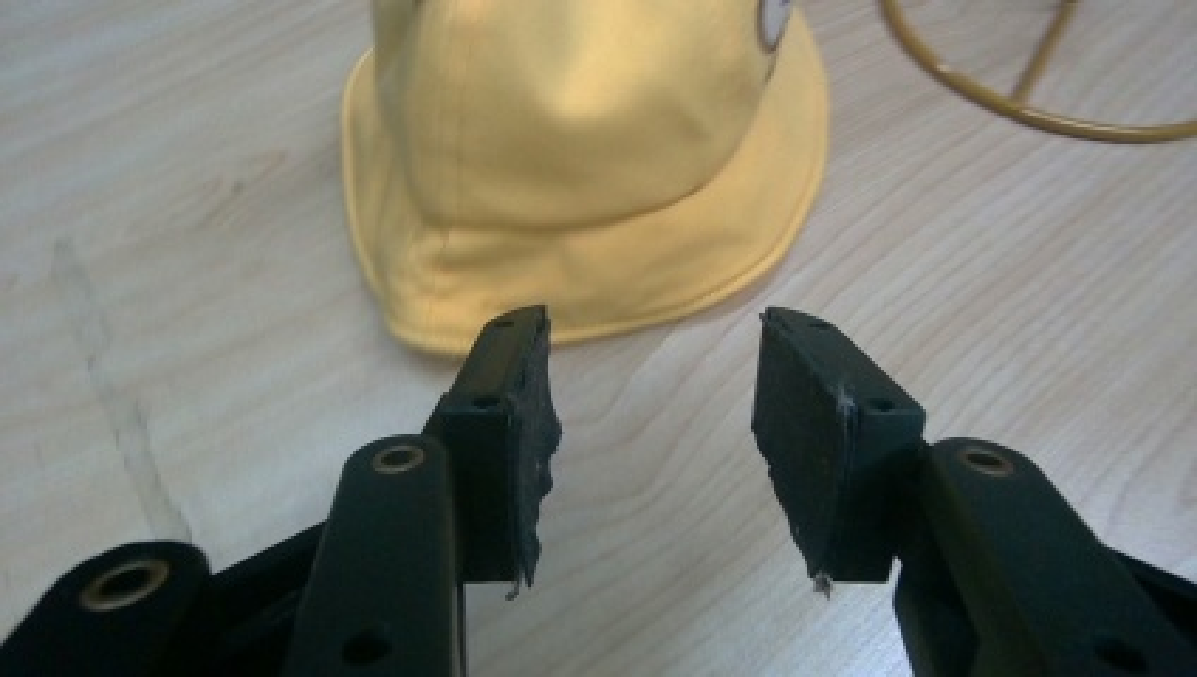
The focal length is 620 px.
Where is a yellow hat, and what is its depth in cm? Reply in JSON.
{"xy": [588, 136], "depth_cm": 15.3}
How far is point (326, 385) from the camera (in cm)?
19.6
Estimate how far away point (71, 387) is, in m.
0.197
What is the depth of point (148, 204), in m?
0.230
